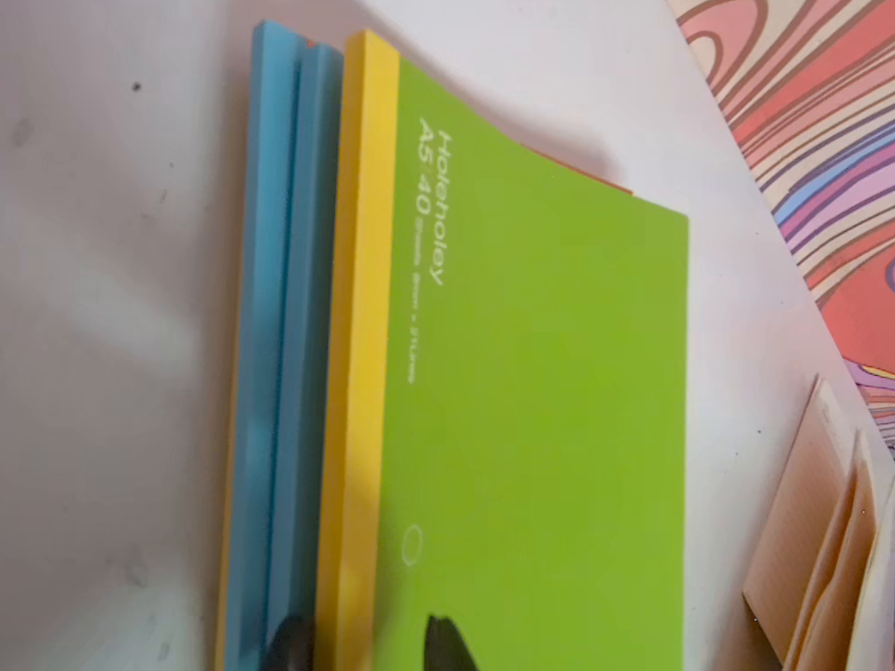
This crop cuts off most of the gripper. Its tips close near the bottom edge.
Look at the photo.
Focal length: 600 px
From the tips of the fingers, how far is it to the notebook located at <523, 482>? ~5.4 cm
